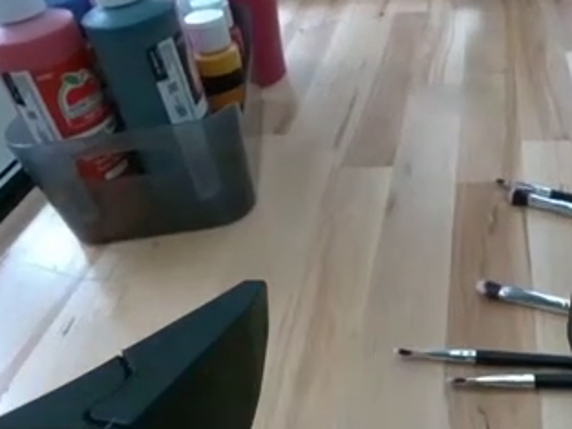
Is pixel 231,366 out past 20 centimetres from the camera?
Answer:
No
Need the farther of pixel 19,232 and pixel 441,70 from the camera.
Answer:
Pixel 441,70
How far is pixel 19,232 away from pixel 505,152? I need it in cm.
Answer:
~34.5 centimetres
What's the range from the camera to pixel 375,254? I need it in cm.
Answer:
~34.8 centimetres
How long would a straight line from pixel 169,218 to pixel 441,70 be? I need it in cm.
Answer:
~27.7 centimetres
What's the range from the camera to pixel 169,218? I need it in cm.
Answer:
~39.3 centimetres
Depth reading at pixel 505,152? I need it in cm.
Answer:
~40.0 centimetres
